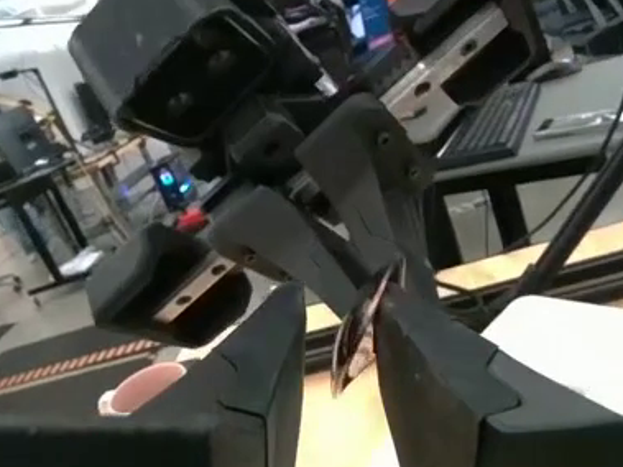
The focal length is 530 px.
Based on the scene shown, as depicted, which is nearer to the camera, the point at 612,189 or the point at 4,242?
the point at 612,189

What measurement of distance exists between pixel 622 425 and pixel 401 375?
1.99 inches

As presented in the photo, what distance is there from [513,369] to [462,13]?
0.139 meters

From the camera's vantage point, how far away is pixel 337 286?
16.9 cm

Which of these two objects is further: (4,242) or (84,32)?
(4,242)

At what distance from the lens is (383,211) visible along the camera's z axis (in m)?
0.165

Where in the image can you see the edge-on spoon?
(354,344)

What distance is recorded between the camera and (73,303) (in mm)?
3927

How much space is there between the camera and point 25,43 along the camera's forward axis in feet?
14.377

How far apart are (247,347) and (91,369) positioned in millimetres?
3094

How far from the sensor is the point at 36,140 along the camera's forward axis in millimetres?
4060

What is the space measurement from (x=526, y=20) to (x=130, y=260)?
0.535 ft

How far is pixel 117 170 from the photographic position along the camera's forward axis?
447.0 centimetres

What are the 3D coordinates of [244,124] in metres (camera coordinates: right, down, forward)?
(-0.023, -0.037, 0.180)

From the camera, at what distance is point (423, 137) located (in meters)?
0.205

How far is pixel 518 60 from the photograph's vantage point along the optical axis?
0.193 m

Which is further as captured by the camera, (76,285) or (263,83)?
(76,285)

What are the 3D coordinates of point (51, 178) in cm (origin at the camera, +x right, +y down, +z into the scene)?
(-200.8, -42.6, 402.8)
